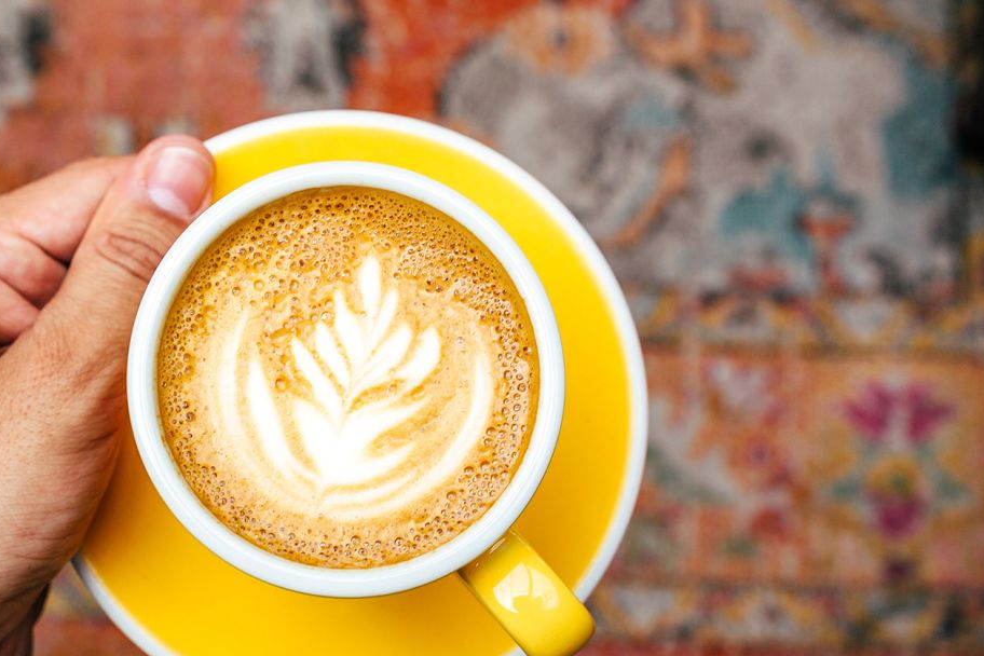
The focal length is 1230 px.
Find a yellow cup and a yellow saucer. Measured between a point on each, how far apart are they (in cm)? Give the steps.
Yellow cup: pixel (462, 555), depth ≈ 25.5 cm
Yellow saucer: pixel (440, 613), depth ≈ 31.0 cm
Gap in the image plane ≈ 2.2 cm
Depth gap = 31.0 − 25.5 = 5.5 cm
Total distance = √(gap in the image plane² + depth gap²) = √(2.2² + 5.5²) = 5.9 cm
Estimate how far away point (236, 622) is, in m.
0.307
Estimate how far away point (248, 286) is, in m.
0.277
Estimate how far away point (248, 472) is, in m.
0.277
